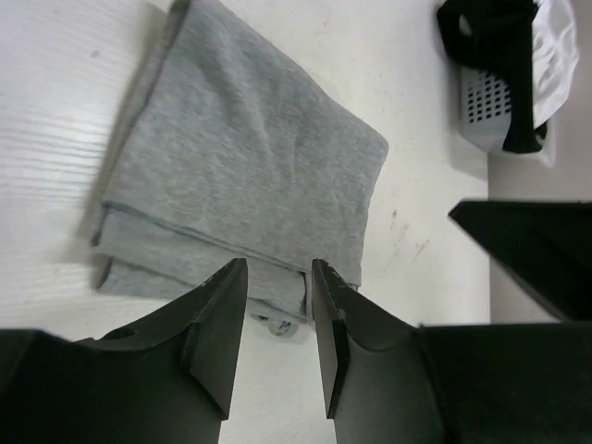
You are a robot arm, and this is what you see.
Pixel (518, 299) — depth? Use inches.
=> 27 inches
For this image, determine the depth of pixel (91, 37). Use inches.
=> 7 inches
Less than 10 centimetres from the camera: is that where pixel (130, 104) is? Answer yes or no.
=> no
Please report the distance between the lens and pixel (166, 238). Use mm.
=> 209 millimetres
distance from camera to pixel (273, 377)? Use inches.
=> 11 inches
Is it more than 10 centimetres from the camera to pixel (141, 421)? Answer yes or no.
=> no
